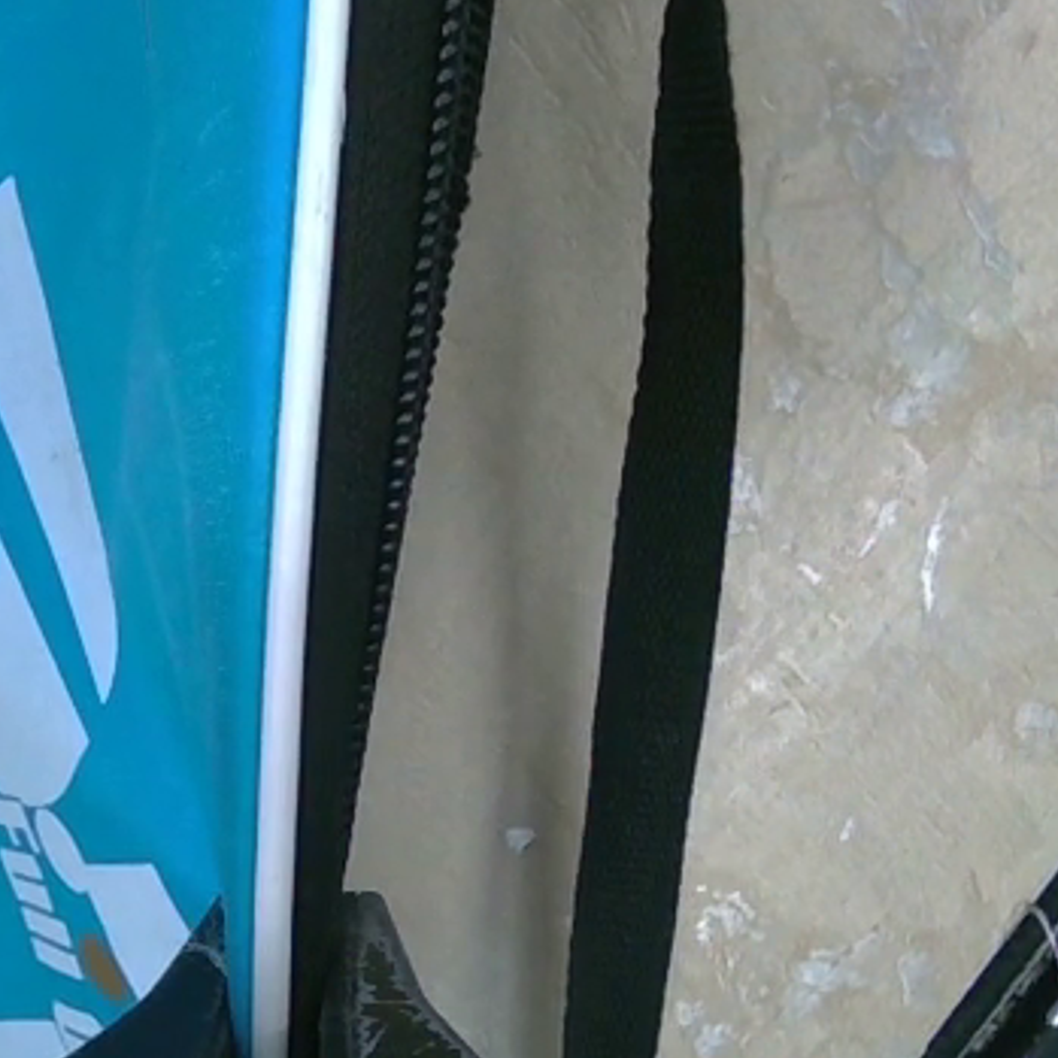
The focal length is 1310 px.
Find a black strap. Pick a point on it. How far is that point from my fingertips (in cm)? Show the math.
Where the fingertips would meet: at (314, 924), depth ≈ 14.8 cm
Black strap: at (671, 510), depth ≈ 25.9 cm
Forward = object depth − fingertip depth = 25.9 − 14.8 = 11.1 cm
Right of the fingertips ≈ 6.5 cm
Down from the fingertips ≈ -6.3 cm
Straight-line distance = √(forward² + right² + down²) = √(11.1² + 6.5² + (-6.3)²) = 14.3 cm
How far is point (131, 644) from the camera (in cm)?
17.2
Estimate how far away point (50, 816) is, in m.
0.20
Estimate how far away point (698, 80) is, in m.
0.25
